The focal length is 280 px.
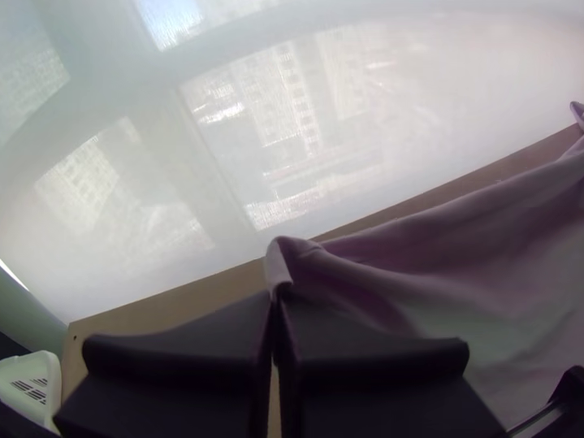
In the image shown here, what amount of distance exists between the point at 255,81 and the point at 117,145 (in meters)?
0.23

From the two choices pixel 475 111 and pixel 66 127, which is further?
pixel 475 111

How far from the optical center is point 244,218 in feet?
1.72

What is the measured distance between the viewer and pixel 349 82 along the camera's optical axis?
1.306 feet

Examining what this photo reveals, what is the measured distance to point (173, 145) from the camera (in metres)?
0.39

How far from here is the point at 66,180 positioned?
13.99 inches

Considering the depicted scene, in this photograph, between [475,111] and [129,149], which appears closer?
[129,149]

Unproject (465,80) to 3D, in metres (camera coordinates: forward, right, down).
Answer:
(0.421, 0.344, -0.271)

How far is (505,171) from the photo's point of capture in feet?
0.76

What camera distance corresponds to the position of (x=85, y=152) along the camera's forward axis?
0.34 m

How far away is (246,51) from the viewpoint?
331 millimetres

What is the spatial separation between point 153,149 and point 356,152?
13.52 inches

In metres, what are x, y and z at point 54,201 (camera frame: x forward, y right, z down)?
(0.368, -0.424, -0.035)

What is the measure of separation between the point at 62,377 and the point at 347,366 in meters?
0.36

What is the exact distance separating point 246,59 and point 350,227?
0.27 metres

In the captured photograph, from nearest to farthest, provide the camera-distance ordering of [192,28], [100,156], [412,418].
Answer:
1. [412,418]
2. [192,28]
3. [100,156]

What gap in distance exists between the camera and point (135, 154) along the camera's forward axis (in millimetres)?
377

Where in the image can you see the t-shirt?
(538,252)
